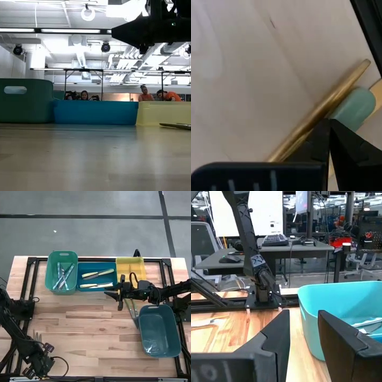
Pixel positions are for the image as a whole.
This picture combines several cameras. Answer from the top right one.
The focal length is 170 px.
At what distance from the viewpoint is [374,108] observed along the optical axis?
0.11 m

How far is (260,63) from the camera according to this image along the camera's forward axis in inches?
4.03

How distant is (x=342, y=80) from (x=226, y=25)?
0.247 ft

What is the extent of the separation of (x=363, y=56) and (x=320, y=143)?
0.238ft

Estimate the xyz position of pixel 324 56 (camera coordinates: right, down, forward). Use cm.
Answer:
(2.4, -2.5, 10.7)

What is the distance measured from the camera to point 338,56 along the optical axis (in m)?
0.11

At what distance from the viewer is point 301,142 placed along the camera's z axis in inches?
4.41

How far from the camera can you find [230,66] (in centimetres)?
10.1

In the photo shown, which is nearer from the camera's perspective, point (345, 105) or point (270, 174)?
point (270, 174)

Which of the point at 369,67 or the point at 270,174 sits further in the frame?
the point at 369,67

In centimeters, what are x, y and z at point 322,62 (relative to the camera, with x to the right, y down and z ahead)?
(2.3, -2.1, 10.7)

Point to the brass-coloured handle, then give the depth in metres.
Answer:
[313, 119], 0.112 metres

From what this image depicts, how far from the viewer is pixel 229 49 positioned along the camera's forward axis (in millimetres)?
99

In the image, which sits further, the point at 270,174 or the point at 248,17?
the point at 248,17

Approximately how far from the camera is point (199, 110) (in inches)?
4.09

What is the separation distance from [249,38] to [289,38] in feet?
0.07

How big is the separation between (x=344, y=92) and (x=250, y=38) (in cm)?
6.6

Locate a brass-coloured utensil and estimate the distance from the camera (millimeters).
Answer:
[321,108], 112 millimeters

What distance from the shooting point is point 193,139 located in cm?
10.7
